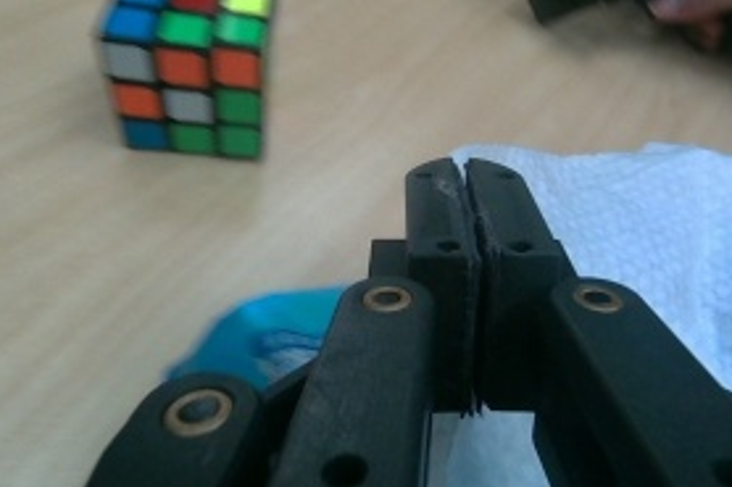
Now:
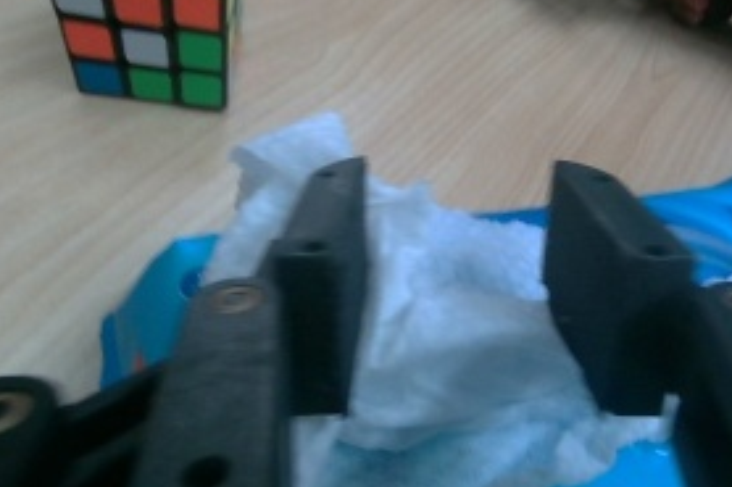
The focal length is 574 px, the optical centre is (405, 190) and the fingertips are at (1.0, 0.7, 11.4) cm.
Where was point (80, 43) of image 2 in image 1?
[128, 104]
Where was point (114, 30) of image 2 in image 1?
[159, 91]
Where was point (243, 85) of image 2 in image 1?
[276, 133]
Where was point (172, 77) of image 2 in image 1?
[212, 131]
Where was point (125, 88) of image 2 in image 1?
[167, 142]
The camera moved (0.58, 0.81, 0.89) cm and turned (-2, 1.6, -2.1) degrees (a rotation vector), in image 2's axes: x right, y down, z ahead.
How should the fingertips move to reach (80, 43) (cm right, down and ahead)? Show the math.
Same point in image 1: (128, 104)
Lens distortion: small
With the camera's turn undone = (128, 104) rotated by (2, -1.6, 2.1) degrees = (110, 71)
Shift in x = 110 - 80 = 30 px
Pixels from centre = 110 - 405 = -295 px
Depth = (focal length * move right - pixels from centre * move ahead) / shift = (574 * 0.58 - (-295) * 0.89) / 30 = (332.92 - (-262.55)) / 30 = 595.47 / 30 = 19.8 cm
Right of the camera ≈ -11.3 cm
Down from the camera ≈ -5.2 cm
From the fingertips = (right, down, depth) - fingertips = (-11.3, -5.2, 19.8) - (1.0, 0.7, 11.4) = (-12.3, -5.9, 8.4) cm
Would closing now pinch that exact spot? no
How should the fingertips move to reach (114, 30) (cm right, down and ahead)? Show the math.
Same point in image 1: (159, 91)
Lens distortion: small
With the camera's turn undone = (159, 91) rotated by (2, -1.6, 2.1) degrees = (142, 59)
Shift in y = 59 - 30 = 29 px
Pixels from centre = 59 - 190 = -131 px
Depth = (focal length * move down - pixels from centre * move ahead) / shift = (574 * 0.81 - (-131) * 0.89) / 29 = (464.94 - (-116.59)) / 29 = 581.53 / 29 = 20.1 cm
Right of the camera = (x - centre x) * depth / focal length = (114 - 405) * 20.1 / 574 = -10.2 cm
Down from the camera = (y - centre y) * depth / focal length = (30 - 190) * 20.1 / 574 = -5.6 cm
From the fingertips = (right, down, depth) - fingertips = (-10.2, -5.6, 20.1) - (1.0, 0.7, 11.4) = (-11.2, -6.3, 8.7) cm
Would closing now pinch that exact spot? no
